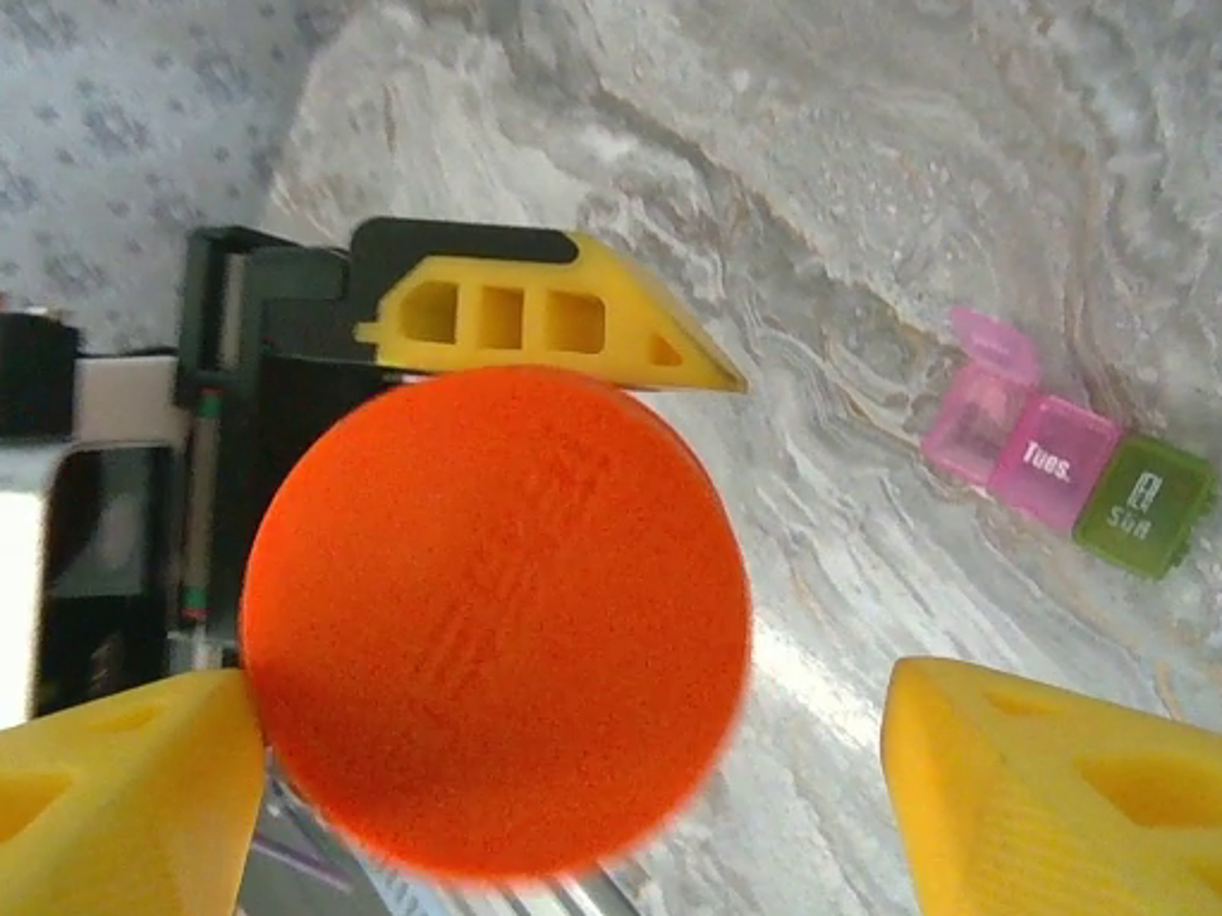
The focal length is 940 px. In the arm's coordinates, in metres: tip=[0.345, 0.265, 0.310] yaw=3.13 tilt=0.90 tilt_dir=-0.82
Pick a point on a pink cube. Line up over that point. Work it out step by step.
Pink cube: pixel (1062, 443)
Spot straight below the gripper: (573, 708)
Error right in the image ≈ -0.017 m (as if seen from straight overhead; perspective puts the point's pixel right of the landing spot)
Error up in the image ≈ 0.038 m
Image right, in the arm's axes = (cos(yaw), sin(yaw)) = (cos(3.13), sin(3.13)) = (-1.000, 0.012)
Image up, in the arm's axes = (-sin(yaw), cos(yaw)) = (-0.012, -1.000)
Move = error right · image right + error up · image up = -0.017 · (-1.000, 0.012) + 0.038 · (-0.012, -1.000) = (0.017, -0.038) m
New position = tip + move = (0.345, 0.265) + (0.017, -0.038) = (0.362, 0.227) m
Length of the move = √(0.017² + (-0.038)²) = 0.042 m
Already lined up (within 0.02 m)? 0.042 ≥ 0.02, so no
